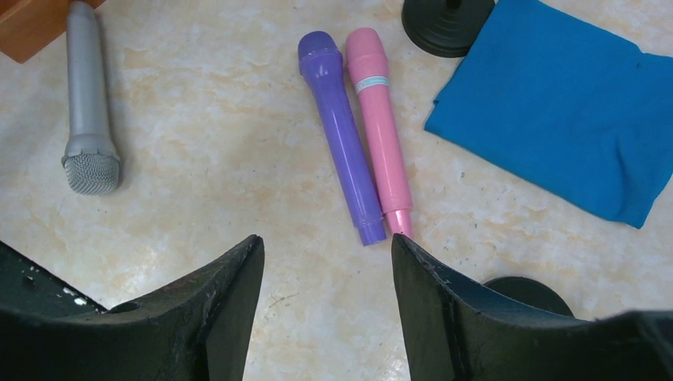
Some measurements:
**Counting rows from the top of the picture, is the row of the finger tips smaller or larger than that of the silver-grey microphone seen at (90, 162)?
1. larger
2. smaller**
1

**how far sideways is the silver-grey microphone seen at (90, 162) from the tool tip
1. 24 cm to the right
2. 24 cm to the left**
2

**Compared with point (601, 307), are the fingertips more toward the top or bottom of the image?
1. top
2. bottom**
1

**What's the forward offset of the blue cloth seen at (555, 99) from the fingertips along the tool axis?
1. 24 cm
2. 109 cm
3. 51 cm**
1

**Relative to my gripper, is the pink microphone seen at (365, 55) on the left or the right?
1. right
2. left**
1

